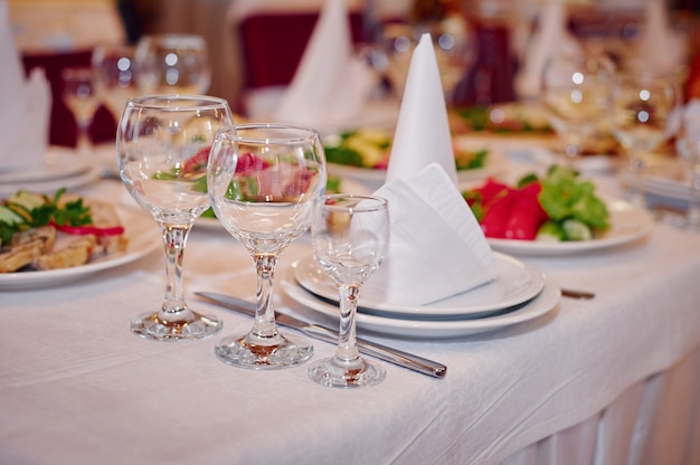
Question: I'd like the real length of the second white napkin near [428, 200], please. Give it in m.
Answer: 0.199 meters.

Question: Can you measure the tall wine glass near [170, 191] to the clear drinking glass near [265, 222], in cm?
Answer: 9.8 centimeters.

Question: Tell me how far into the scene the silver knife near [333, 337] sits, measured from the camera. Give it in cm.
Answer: 102.0 centimeters.

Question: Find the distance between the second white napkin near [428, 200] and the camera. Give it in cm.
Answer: 101.3 centimeters.

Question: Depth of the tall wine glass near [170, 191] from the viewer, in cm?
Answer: 100.7 centimeters.

